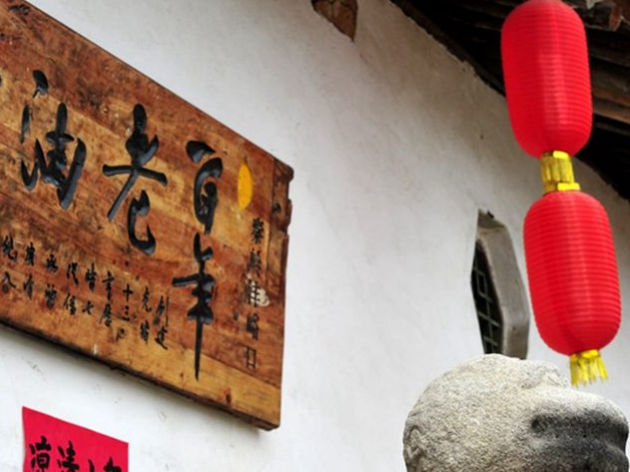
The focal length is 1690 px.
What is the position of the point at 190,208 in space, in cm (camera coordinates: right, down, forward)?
(-40, -9, 538)

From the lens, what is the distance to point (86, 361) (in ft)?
16.1

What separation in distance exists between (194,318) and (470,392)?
1.43 meters

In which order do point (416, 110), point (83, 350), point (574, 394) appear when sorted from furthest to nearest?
point (416, 110) > point (83, 350) > point (574, 394)

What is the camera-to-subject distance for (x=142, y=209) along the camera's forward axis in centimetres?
516

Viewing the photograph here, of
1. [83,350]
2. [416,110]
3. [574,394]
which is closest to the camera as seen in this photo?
[574,394]

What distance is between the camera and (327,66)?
21.7 ft

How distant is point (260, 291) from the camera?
222 inches

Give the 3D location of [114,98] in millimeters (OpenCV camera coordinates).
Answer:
(-613, -421, 5168)

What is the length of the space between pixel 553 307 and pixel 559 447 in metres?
2.12

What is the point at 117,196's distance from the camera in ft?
16.6

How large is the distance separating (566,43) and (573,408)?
2.51 meters

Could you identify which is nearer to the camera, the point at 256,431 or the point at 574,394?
the point at 574,394

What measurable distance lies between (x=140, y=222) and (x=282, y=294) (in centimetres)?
79

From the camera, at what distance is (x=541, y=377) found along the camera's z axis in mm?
4146

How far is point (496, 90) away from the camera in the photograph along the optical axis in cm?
811

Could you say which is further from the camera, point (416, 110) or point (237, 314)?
point (416, 110)

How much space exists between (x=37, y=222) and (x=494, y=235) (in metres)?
3.44

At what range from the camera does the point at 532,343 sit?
25.4 feet

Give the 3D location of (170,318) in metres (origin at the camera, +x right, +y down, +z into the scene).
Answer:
(-0.44, 0.25, 5.17)

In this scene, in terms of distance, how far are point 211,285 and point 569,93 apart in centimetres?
162

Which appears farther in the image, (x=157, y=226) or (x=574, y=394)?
(x=157, y=226)

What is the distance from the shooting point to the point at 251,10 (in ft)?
20.3
